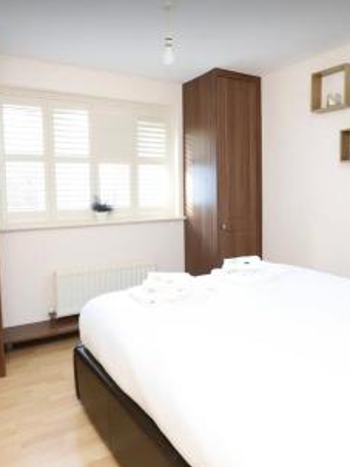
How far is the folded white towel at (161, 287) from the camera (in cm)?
202.9
